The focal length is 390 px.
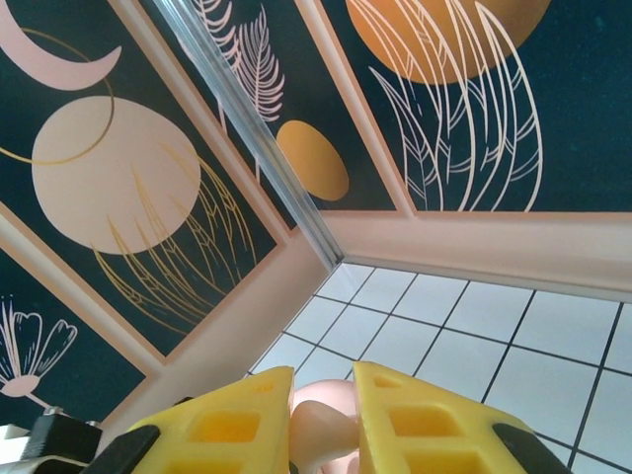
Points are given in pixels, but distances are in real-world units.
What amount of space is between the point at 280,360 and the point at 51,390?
35.9 centimetres

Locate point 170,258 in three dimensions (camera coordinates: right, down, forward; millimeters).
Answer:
(-259, 31, 695)

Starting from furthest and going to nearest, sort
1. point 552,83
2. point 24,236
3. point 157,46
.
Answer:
1. point 157,46
2. point 24,236
3. point 552,83

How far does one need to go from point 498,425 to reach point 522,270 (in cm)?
59.1

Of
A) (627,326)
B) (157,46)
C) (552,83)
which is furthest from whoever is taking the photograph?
(157,46)

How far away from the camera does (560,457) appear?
0.385 m

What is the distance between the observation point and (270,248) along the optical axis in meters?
0.824

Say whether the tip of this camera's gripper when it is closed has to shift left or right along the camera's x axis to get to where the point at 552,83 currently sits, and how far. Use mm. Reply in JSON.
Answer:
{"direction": "right", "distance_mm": 240}

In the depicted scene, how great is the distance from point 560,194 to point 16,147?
2.395 ft

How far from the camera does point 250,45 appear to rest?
63.5cm

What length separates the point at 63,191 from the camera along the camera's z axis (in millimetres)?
586

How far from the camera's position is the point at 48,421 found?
0.453 feet

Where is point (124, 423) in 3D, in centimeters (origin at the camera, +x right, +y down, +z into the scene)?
(-32.4, 30.9, 65.6)

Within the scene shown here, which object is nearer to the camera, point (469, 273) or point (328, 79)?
point (328, 79)

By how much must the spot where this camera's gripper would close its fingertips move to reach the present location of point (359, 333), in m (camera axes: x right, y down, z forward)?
(0.073, 0.122, 0.568)

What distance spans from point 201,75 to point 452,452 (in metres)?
0.764

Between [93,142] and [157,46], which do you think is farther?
[157,46]

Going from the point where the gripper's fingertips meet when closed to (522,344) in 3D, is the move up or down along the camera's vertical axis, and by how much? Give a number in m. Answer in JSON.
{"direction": "down", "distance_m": 0.098}

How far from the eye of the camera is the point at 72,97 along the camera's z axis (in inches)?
23.11

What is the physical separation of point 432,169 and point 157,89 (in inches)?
18.75

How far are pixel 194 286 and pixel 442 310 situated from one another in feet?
1.447

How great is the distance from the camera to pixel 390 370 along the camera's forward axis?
8.3cm

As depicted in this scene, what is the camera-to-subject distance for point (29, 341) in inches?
22.35

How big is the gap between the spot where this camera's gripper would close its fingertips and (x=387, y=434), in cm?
3.4

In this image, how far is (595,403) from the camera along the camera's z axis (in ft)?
1.330

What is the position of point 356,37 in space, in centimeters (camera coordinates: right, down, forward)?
(5.3, -26.3, 50.0)

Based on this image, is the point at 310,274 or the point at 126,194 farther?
the point at 310,274
